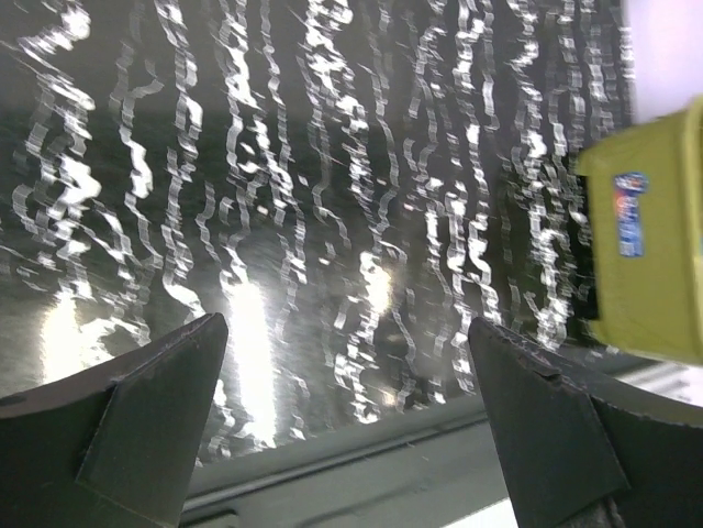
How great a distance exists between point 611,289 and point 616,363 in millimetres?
156

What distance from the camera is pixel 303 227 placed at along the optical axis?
489 mm

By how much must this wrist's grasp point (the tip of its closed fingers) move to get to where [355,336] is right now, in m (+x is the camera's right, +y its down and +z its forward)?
(0.004, 0.062, 0.363)

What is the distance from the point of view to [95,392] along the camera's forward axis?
77 mm

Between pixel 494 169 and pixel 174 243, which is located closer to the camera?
pixel 174 243

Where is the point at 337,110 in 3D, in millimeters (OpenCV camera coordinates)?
(-18, -189, 512)

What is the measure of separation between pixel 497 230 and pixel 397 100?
229 millimetres

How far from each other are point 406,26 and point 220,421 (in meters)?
0.53

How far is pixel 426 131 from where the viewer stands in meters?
0.57

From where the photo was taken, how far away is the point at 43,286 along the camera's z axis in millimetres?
382

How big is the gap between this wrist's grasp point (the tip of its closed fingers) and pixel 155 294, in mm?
333

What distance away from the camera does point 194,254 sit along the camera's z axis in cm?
43.8

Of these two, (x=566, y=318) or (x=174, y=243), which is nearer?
(x=174, y=243)

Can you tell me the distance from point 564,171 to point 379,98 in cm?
33.9

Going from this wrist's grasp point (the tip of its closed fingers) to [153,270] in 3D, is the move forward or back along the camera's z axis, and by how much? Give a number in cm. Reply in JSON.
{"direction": "forward", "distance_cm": 27.1}

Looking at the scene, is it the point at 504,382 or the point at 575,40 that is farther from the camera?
the point at 575,40

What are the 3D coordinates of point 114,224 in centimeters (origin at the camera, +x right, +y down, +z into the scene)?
(-22.9, -4.1, 40.8)

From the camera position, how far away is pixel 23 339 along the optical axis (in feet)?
1.23

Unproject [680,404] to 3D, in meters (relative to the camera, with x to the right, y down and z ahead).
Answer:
(0.058, 0.024, 0.076)

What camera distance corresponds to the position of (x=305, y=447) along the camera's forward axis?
482 mm

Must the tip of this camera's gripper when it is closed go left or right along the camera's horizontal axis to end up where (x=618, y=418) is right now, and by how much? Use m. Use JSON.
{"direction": "right", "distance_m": 0.044}

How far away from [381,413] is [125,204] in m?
0.37

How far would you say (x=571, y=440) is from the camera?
81 mm

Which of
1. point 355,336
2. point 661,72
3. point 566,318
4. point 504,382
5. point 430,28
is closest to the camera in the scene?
point 504,382

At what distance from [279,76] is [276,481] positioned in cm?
45.1

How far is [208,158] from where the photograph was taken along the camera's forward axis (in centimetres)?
44.7

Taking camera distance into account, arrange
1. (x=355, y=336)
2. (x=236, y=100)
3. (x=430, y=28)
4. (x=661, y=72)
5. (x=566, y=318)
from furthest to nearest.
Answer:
(x=661, y=72), (x=566, y=318), (x=430, y=28), (x=355, y=336), (x=236, y=100)
